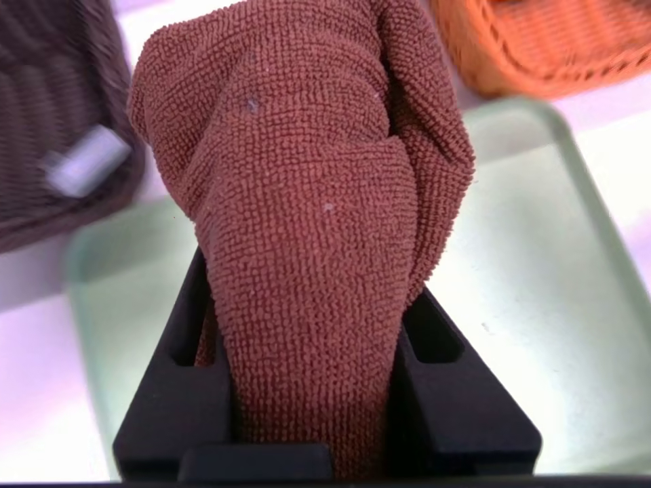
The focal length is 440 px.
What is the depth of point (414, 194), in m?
0.08
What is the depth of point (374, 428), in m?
0.07
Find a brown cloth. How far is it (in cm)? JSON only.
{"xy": [296, 117], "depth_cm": 7.2}
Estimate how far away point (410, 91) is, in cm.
8.2
